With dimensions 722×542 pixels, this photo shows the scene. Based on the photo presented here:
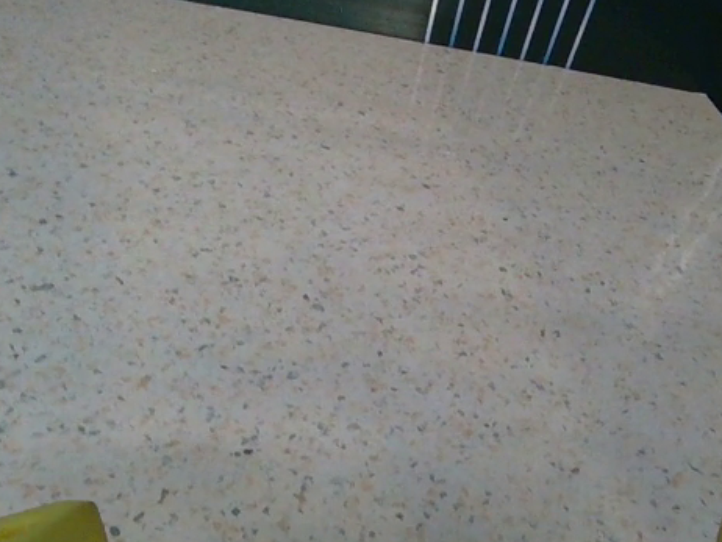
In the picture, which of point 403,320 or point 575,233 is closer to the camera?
point 403,320

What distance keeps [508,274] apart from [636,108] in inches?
9.38

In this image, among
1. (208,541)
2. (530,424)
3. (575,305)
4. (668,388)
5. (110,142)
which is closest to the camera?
(208,541)

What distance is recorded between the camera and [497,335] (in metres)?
0.250

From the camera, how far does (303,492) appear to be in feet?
0.615

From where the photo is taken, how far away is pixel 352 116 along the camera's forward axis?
36.1 cm

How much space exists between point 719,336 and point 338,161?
205 mm

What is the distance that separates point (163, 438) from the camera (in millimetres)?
195

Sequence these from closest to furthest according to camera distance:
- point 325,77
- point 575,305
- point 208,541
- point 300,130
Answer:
1. point 208,541
2. point 575,305
3. point 300,130
4. point 325,77

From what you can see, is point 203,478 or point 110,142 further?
point 110,142

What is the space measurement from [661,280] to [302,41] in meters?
0.279

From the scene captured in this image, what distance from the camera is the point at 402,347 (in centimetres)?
23.7

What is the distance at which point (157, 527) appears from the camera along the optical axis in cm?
17.4

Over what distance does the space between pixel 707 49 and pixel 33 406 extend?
0.499 meters

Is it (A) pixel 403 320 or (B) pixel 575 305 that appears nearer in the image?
(A) pixel 403 320

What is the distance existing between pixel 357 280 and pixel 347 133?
0.117m

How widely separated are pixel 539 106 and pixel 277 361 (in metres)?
0.282

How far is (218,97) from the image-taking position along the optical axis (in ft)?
1.157

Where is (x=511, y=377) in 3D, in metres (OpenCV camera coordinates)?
(0.059, 0.041, 0.234)

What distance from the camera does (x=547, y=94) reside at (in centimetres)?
43.0

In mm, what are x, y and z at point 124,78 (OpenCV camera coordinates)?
(-130, -106, 352)

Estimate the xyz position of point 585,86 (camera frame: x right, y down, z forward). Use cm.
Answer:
(16.6, -13.6, 45.0)

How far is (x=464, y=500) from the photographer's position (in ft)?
0.632
